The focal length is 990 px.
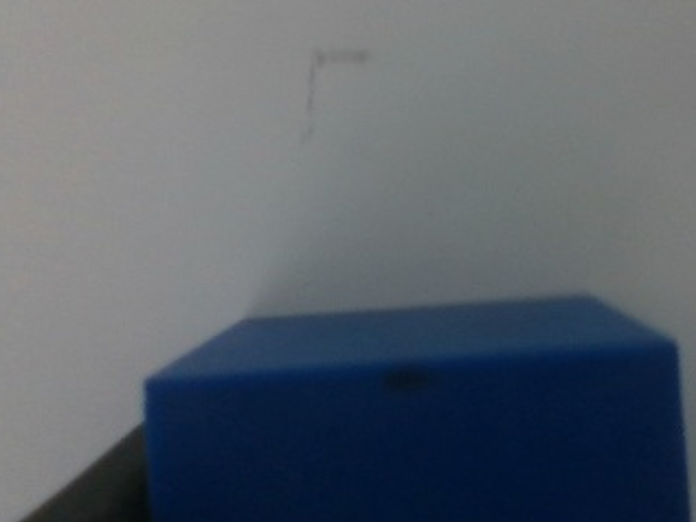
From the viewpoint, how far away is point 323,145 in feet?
0.48

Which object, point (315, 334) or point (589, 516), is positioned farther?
point (315, 334)

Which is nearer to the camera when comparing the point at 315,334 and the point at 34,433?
the point at 315,334

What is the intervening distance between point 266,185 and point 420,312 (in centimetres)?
3.0

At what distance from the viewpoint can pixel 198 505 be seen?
99mm

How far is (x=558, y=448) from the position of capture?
9.6cm

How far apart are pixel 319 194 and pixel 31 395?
0.05 m

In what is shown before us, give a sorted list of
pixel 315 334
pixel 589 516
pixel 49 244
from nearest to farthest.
pixel 589 516
pixel 315 334
pixel 49 244

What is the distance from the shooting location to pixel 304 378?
98 mm

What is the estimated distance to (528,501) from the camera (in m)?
0.10

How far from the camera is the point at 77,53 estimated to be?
0.487ft

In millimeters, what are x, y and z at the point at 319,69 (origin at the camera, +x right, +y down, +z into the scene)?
(-4, -28, 146)

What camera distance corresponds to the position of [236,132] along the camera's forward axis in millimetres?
147

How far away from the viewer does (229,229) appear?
0.485ft

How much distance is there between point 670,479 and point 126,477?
5.4cm

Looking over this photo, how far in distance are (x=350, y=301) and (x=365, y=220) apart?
0.48 inches

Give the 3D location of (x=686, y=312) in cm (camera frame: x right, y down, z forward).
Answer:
(5.0, 0.8, 14.4)

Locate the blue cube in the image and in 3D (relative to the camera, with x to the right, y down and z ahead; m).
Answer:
[422,466], at (0.007, 0.020, 0.097)
